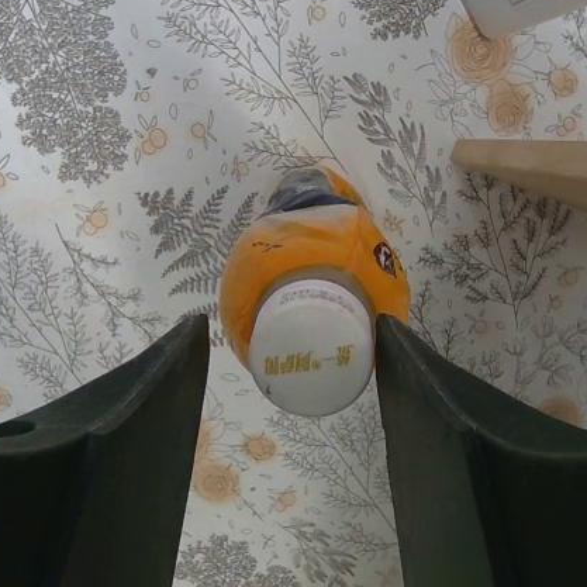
the whitish cap seen at column 310, row 344 offset left or right (centimetres): right: 0.5
distance camera to the whitish cap seen at column 310, row 344 (centimetres): 13.3
